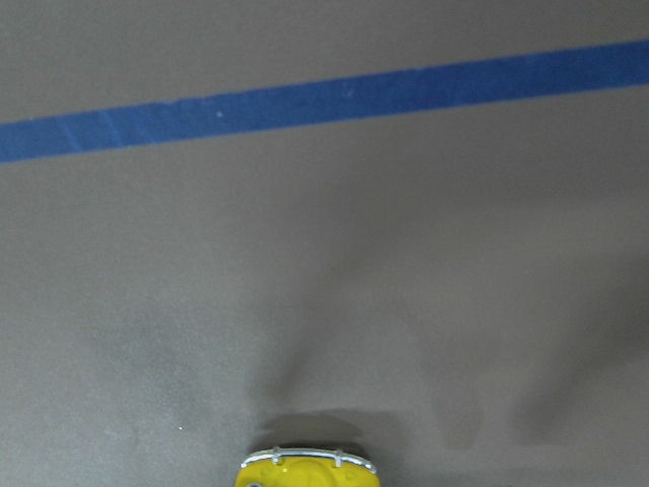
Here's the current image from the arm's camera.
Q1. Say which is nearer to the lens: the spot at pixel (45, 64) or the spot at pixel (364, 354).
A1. the spot at pixel (45, 64)

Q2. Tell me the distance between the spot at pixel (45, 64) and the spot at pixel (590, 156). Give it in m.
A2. 0.141 m

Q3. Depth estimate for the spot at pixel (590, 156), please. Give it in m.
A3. 0.120 m

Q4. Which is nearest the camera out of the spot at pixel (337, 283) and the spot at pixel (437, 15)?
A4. the spot at pixel (437, 15)

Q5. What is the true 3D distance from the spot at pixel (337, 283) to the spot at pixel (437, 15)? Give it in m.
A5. 0.074 m

